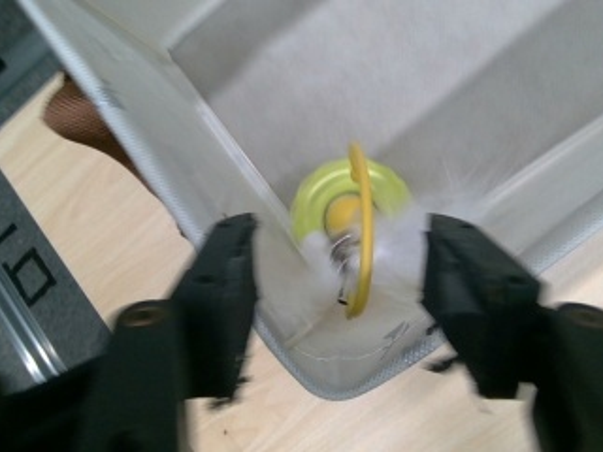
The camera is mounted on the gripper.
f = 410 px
- point-to-point distance the small toy at (351, 213)–point (522, 355): 0.23 metres
- real distance point (492, 55) to point (413, 161): 0.10 metres
- farther from camera (point (475, 353) vs point (238, 191)): Point (238, 191)
